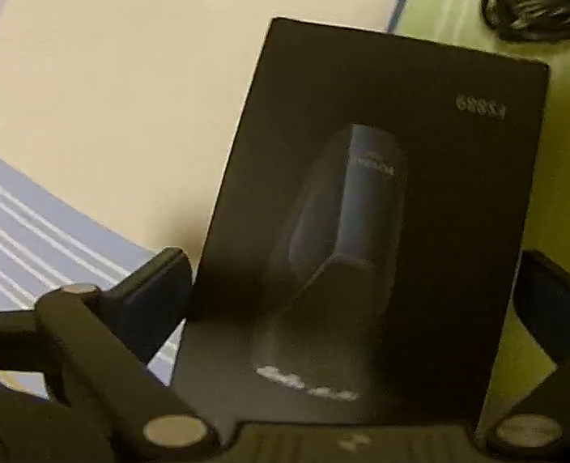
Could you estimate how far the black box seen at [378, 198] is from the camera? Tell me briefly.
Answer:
The camera sees the black box seen at [378, 198] at a depth of 13.8 centimeters.
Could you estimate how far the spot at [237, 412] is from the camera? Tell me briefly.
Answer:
The camera sees the spot at [237, 412] at a depth of 13.6 centimeters.
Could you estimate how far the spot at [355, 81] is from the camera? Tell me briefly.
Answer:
The camera sees the spot at [355, 81] at a depth of 14.4 centimeters.
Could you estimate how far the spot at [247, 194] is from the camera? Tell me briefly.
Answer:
The camera sees the spot at [247, 194] at a depth of 14.5 centimeters.
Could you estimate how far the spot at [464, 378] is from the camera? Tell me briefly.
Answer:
The camera sees the spot at [464, 378] at a depth of 12.8 centimeters.
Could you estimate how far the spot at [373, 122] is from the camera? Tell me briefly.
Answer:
The camera sees the spot at [373, 122] at a depth of 14.1 centimeters.
